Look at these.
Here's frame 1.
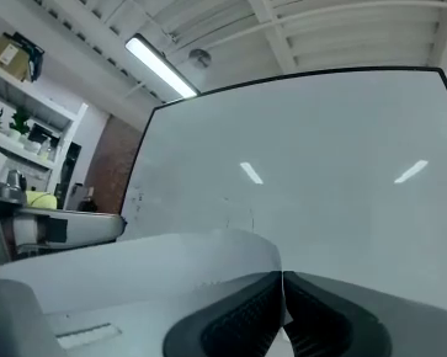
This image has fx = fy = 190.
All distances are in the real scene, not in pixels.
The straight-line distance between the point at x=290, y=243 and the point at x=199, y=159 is 38.4 cm.
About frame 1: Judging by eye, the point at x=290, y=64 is 157.7 cm from the camera.
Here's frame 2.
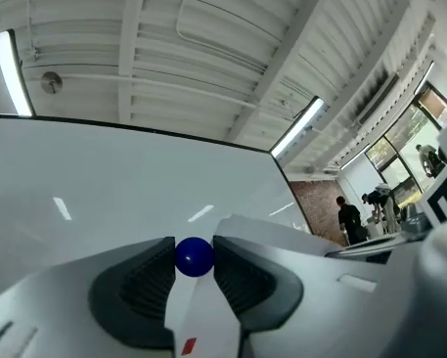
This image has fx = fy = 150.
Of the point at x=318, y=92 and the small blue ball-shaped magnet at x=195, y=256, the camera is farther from the point at x=318, y=92.
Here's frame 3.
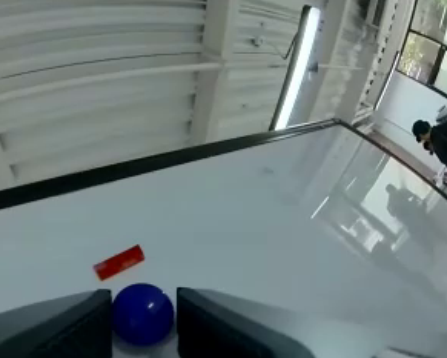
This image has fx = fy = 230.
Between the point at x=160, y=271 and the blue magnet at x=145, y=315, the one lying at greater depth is the point at x=160, y=271.
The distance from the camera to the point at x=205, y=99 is 167.3 cm.
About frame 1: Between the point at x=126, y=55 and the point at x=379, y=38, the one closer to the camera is the point at x=379, y=38.
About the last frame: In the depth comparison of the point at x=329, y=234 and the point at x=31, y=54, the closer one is the point at x=329, y=234.
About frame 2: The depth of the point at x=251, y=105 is 160.1 cm.
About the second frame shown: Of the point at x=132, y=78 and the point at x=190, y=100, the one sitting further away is the point at x=190, y=100.
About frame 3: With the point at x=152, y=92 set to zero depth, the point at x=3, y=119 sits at -61.2 cm.
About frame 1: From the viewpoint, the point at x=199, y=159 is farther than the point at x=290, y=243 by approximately 23.5 cm.
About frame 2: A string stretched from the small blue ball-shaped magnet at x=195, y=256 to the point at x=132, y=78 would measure 142.8 cm.
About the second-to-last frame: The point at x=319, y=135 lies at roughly 271.6 cm from the camera.
